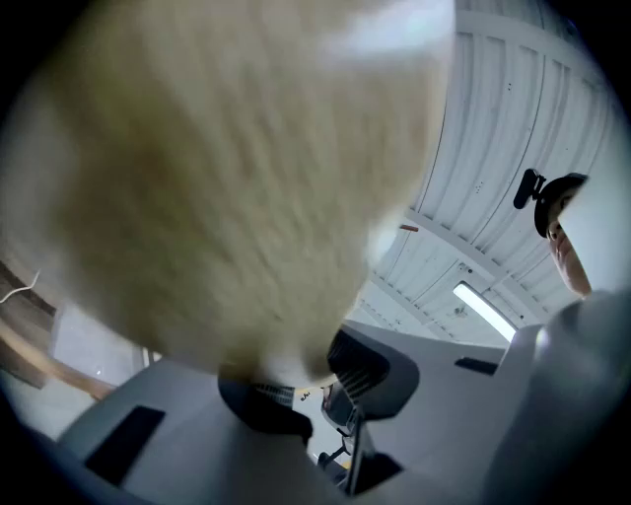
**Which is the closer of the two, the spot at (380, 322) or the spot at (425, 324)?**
the spot at (425, 324)

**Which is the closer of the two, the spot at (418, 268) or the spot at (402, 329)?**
the spot at (418, 268)

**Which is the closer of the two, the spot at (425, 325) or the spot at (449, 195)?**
the spot at (449, 195)

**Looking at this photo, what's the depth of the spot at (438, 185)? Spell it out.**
four feet

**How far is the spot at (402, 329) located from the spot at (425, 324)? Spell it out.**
three feet

